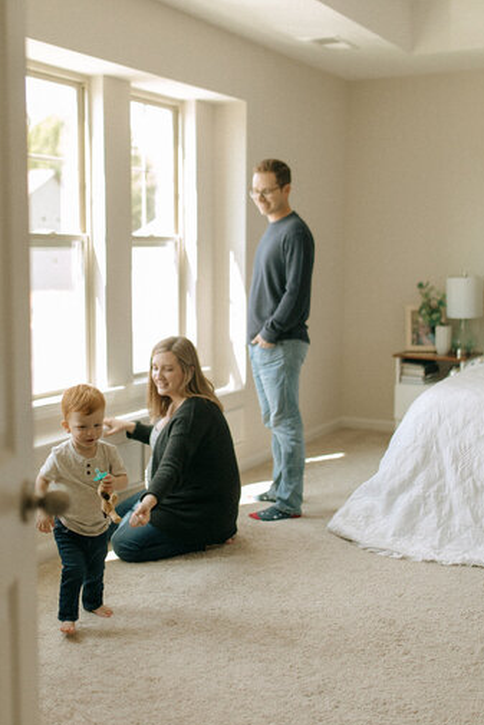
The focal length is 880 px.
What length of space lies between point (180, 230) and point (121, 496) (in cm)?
163

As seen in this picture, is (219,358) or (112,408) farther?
(219,358)

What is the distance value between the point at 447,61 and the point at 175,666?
4446 mm

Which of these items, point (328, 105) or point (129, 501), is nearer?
point (129, 501)

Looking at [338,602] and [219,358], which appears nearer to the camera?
[338,602]

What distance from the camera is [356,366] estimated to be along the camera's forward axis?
6.64 meters

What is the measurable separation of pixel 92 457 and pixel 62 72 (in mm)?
1977

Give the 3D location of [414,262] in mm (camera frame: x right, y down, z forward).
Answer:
(1245, -726, 6360)

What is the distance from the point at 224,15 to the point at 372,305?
106 inches

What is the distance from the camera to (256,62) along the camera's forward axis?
5158mm

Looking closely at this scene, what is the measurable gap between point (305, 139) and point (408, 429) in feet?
8.36

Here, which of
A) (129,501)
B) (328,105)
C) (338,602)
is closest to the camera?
(338,602)

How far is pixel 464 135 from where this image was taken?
19.9 feet

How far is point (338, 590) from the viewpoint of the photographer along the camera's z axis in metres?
3.40

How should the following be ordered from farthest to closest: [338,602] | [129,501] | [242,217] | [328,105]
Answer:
[328,105] → [242,217] → [129,501] → [338,602]

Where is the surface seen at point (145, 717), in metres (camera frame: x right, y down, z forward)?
(-0.27, 0.99, 2.45)

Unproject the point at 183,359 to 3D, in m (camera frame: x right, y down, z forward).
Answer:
(-0.25, -0.01, 3.75)

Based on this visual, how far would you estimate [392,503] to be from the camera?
397 cm

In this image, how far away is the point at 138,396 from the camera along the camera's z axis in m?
4.54

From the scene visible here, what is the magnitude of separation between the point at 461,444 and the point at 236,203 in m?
2.08

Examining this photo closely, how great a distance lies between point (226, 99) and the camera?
197 inches

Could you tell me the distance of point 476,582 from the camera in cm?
346

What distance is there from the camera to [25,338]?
1.21 meters
